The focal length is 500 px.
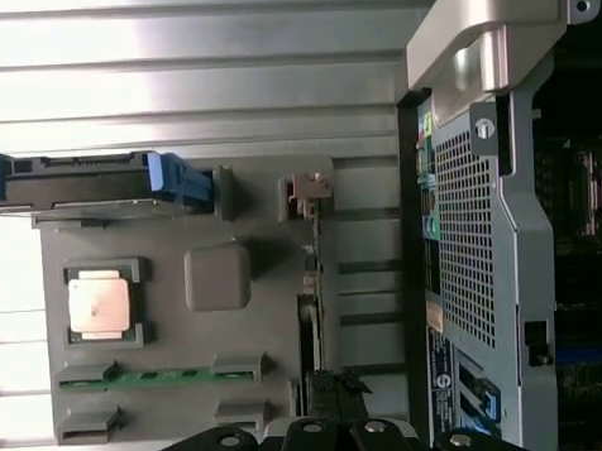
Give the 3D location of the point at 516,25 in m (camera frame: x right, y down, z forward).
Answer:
(0.092, -0.085, 0.210)

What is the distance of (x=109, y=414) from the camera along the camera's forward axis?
1.183 ft

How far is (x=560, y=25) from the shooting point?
0.21 meters

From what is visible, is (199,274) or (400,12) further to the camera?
(400,12)

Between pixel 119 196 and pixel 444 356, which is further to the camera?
pixel 444 356

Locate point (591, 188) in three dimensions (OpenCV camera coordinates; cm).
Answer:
(21.2, -2.7, 35.6)

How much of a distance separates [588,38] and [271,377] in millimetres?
308

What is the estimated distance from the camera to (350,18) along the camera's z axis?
376 millimetres

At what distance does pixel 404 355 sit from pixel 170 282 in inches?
7.31

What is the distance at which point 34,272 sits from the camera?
1.238ft

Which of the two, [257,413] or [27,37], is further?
[27,37]

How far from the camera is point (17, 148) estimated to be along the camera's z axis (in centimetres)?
37.8

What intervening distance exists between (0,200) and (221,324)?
18.9 centimetres

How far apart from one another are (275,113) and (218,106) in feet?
0.14

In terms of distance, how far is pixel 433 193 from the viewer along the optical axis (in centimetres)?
33.0

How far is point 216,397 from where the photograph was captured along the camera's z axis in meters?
0.37

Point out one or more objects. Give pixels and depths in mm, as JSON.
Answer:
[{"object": "gpu", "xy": [314, 286], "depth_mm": 301}]

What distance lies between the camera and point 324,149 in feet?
1.24
